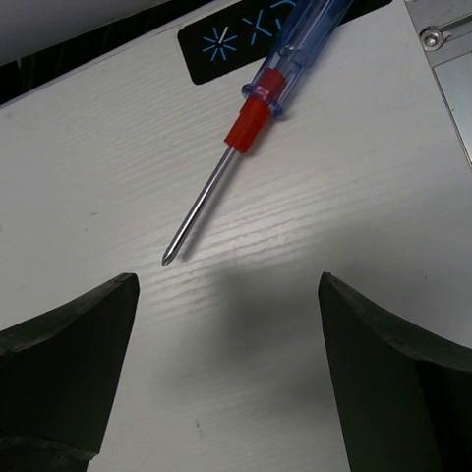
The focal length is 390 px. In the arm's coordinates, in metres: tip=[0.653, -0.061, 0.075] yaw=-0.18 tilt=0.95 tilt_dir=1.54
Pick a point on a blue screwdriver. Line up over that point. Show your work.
Blue screwdriver: at (308, 29)
Spot straight below the gripper: (253, 278)
Error right in the image ~ 0.030 m
Error up in the image ~ 0.119 m
Image right, in the arm's axes = (cos(yaw), sin(yaw)) = (cos(-0.18), sin(-0.18)) = (0.984, -0.179)
Image up, in the arm's axes = (-sin(yaw), cos(yaw)) = (0.179, 0.984)
Move = error right * image right + error up * image up = 0.030 * (0.984, -0.179) + 0.119 * (0.179, 0.984) = (0.051, 0.112) m
Target = tip + move = (0.653, -0.061) + (0.051, 0.112) = (0.704, 0.051) m
Distance to move = sqrt(0.051**2 + 0.112**2) = 0.123 m
Lined up already (within 0.02 m)? 0.123 >= 0.02, so no
